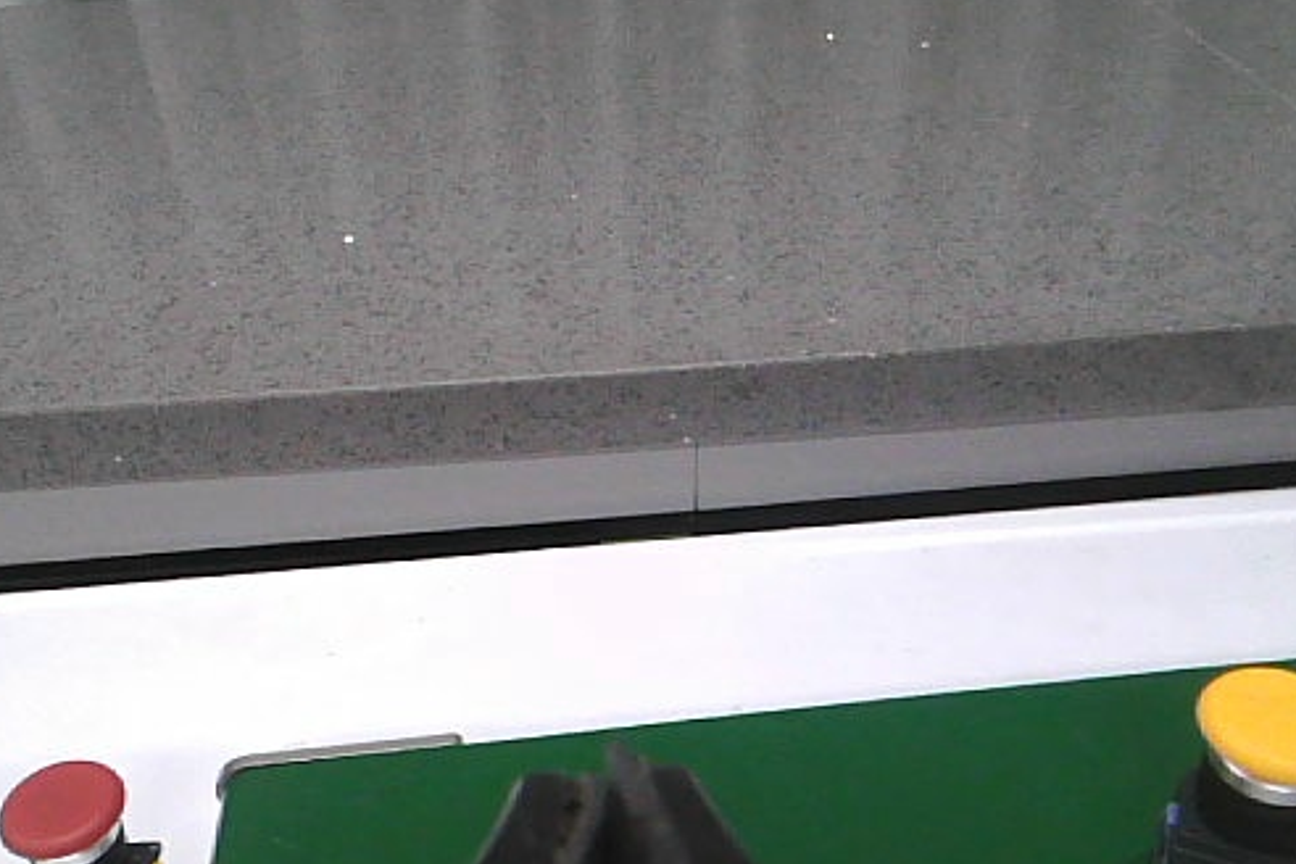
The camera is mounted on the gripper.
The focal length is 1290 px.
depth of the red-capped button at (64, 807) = 16.2 in
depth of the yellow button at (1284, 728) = 12.6 in
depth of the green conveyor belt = 15.3 in
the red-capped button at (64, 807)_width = 1.5 in
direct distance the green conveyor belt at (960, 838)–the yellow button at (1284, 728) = 3.9 in
